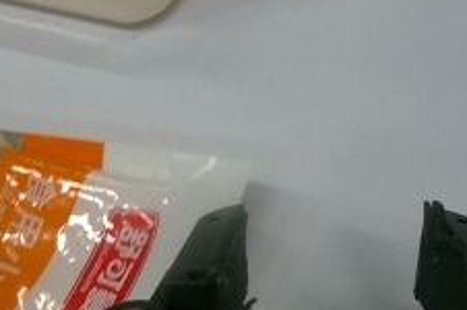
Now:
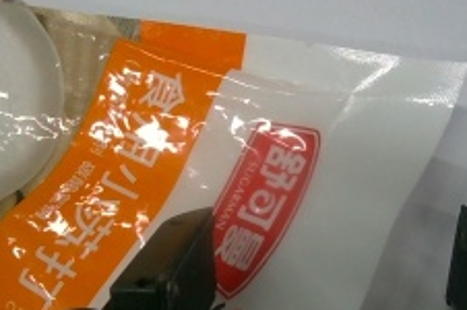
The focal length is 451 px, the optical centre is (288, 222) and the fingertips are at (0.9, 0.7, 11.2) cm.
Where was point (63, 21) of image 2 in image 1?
out of view
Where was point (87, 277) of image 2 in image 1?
out of view
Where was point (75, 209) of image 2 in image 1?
out of view
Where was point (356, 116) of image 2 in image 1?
[182, 200]
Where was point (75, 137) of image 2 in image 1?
out of view
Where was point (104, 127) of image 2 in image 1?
out of view
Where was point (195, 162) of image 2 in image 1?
[65, 242]
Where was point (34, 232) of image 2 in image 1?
out of view
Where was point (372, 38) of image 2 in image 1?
[191, 143]
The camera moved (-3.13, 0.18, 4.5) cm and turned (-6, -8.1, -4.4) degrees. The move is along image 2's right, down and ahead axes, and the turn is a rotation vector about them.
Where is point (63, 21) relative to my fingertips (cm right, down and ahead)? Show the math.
In image 1: out of view, so can't triangulate
Estimated depth ≈ 16.3 cm
Right of the camera = (x − centre x) × depth / focal length = (63 − 288) × 16.3 / 451 = -8.1 cm
Down from the camera = (y − centre y) × depth / focal length = (21 − 222) × 16.3 / 451 = -7.3 cm
Offset = (right, down, depth) − fingertips = (-8.1, -7.3, 16.3) − (0.9, 0.7, 11.2) = (-9.0, -8.0, 5.1) cm
Would closing now pinch that exact spot? no
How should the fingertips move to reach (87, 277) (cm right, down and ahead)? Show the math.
In image 1: out of view, so can't triangulate
Estimated depth ≈ 12.9 cm
Right of the camera = (x − centre x) × depth / focal length = (87 − 288) × 12.9 / 451 = -5.7 cm
Down from the camera = (y − centre y) × depth / focal length = (277 − 222) × 12.9 / 451 = 1.6 cm
Offset = (right, down, depth) − fingertips = (-5.7, 1.6, 12.9) − (0.9, 0.7, 11.2) = (-6.6, 0.9, 1.7) cm
Would closing now pinch that exact spot? no
